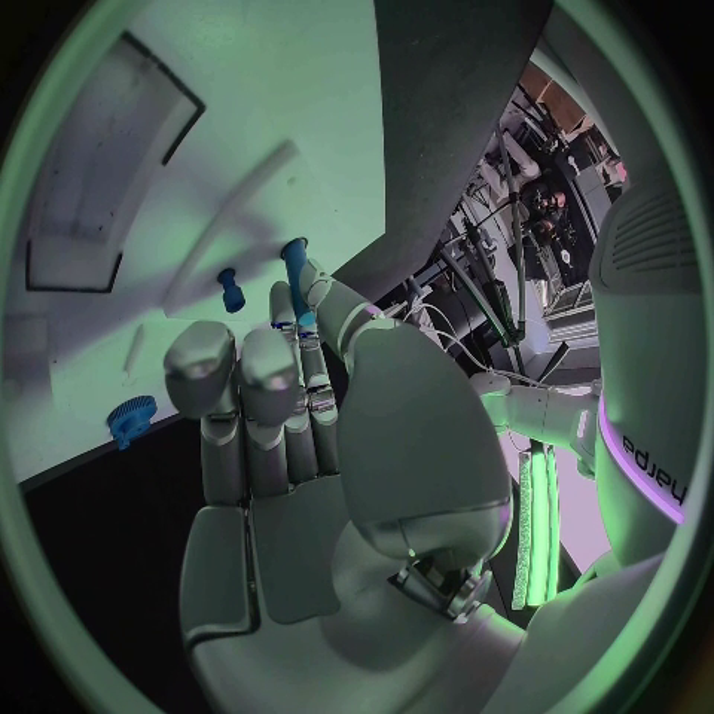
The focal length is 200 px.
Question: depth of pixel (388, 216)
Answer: Approx. 19.9 cm.

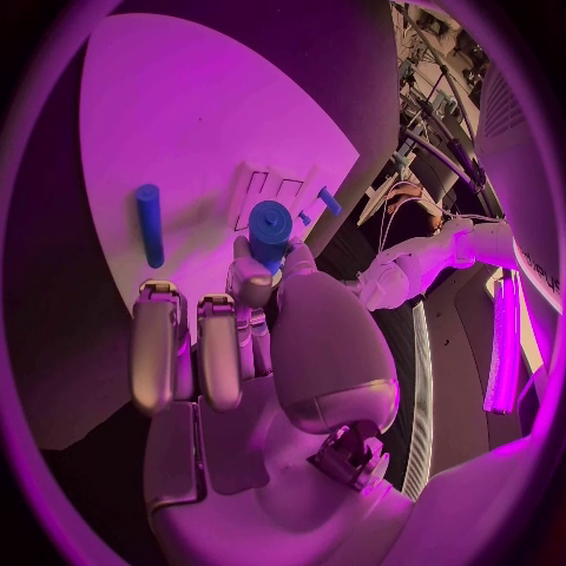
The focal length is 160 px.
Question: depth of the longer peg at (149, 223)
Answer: Approx. 7.4 cm.

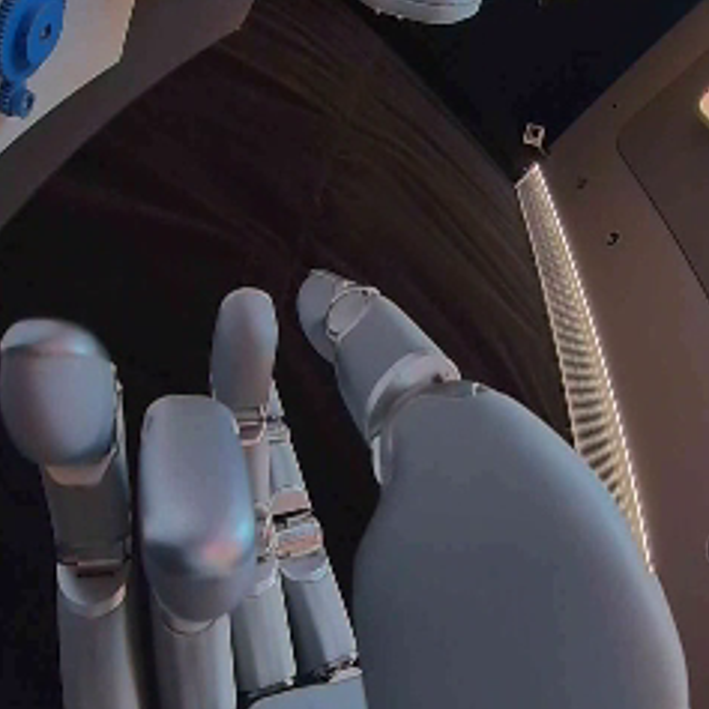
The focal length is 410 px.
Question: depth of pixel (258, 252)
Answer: Approx. 100.4 cm.

